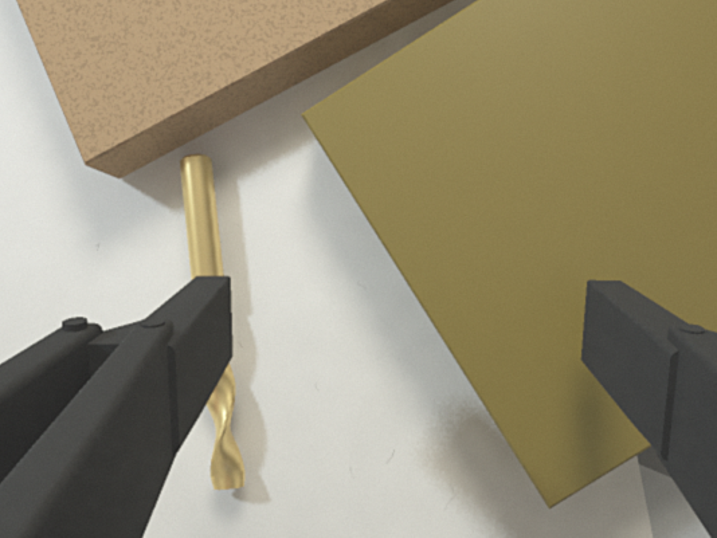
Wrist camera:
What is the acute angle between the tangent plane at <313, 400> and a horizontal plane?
Around 0 deg

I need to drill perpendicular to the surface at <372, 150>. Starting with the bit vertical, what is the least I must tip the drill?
Around 0 deg

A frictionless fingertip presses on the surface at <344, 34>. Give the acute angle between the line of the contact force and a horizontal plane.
Around 1 deg

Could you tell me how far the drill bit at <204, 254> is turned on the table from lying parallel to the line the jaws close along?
Around 81 deg

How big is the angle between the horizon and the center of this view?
Around 81 deg

